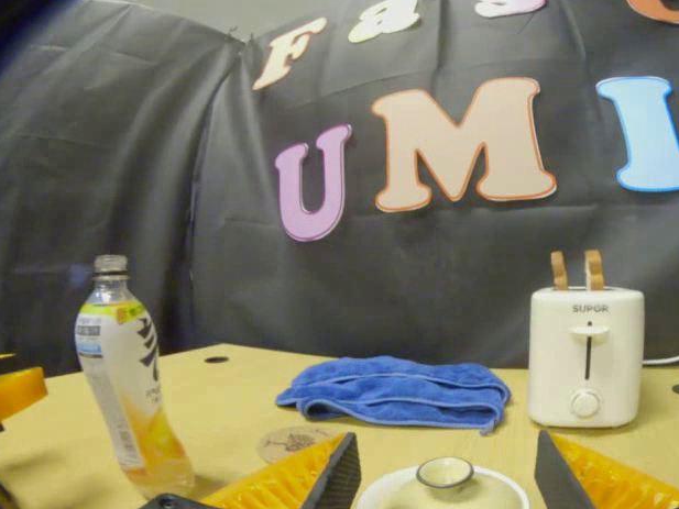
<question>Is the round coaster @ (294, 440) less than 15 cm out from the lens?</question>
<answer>no</answer>
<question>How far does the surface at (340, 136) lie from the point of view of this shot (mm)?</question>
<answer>879 mm</answer>
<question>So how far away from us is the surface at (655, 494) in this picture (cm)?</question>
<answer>5 cm</answer>
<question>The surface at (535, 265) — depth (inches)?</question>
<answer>24 in</answer>
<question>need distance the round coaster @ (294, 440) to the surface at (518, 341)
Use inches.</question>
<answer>20 in</answer>
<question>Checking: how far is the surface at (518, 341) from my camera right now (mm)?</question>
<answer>615 mm</answer>
